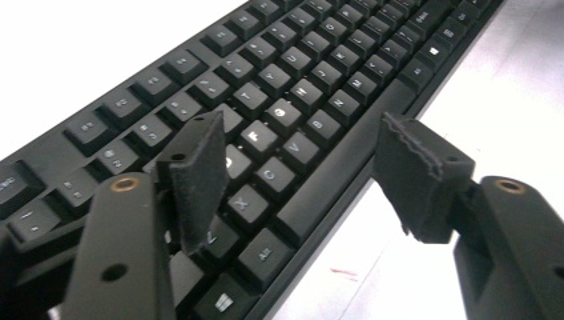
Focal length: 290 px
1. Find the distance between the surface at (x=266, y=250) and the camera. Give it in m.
Roughly 0.121 metres from the viewpoint.
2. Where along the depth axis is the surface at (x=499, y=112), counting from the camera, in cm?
About 19.3 centimetres.
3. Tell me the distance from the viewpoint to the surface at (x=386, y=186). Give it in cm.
The surface at (x=386, y=186) sits about 10.2 centimetres away.
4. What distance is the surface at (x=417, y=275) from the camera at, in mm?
Close to 140 millimetres.
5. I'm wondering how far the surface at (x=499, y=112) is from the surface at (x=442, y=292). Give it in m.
roughly 0.131 metres
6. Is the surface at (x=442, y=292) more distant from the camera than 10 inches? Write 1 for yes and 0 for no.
0
